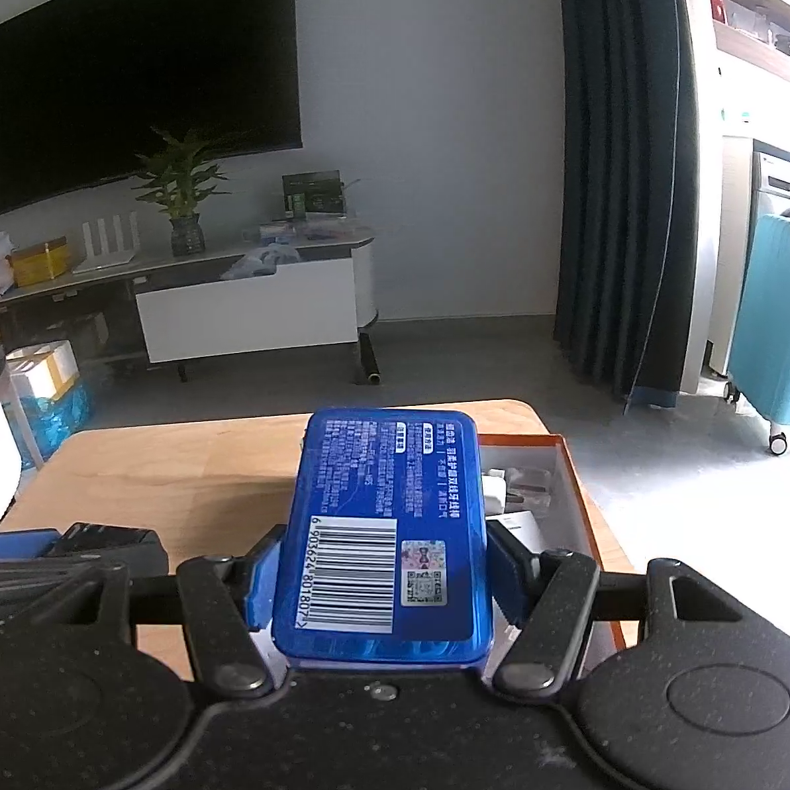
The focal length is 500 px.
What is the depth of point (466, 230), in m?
1.558
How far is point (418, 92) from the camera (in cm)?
131.5
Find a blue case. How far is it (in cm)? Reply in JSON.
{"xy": [381, 577], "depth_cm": 11.0}
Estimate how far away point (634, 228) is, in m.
1.074
